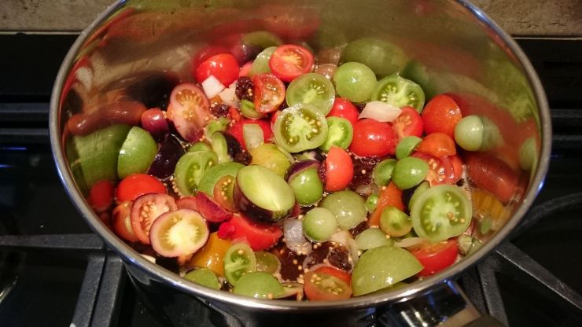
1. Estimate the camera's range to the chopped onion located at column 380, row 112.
44.3 centimeters
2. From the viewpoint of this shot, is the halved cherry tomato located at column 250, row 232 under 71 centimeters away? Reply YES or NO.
YES
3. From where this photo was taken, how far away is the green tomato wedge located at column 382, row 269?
36.8 centimeters
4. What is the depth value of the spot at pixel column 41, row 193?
44.0 centimeters
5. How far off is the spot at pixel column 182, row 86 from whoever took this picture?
45.4 centimeters
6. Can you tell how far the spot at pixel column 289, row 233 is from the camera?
41.0 centimeters
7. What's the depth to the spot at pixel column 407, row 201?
41.3 centimeters
